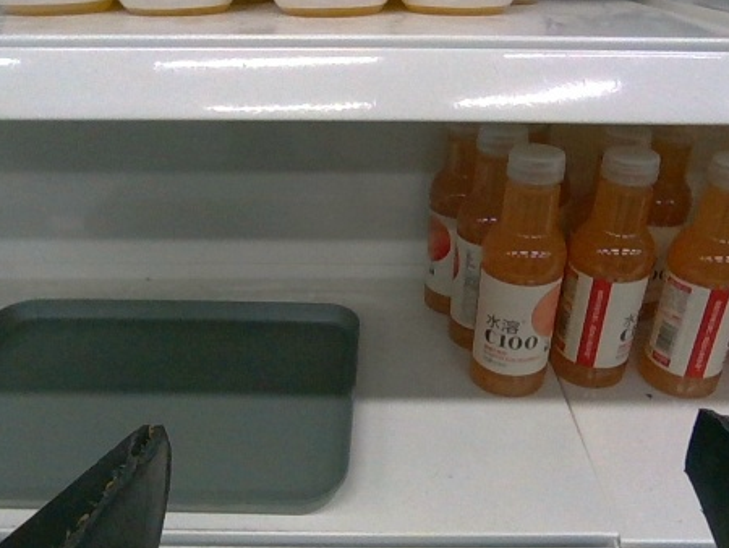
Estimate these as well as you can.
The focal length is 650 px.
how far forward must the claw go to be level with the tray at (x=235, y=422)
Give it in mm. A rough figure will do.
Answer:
299
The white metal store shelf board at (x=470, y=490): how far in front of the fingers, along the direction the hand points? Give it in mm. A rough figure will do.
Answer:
236
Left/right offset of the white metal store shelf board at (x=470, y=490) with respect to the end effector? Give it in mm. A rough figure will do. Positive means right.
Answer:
58
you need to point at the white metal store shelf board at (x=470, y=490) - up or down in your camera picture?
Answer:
down
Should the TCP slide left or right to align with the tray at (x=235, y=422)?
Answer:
left
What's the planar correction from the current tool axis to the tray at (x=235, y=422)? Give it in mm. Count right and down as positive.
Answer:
[-112, 260]
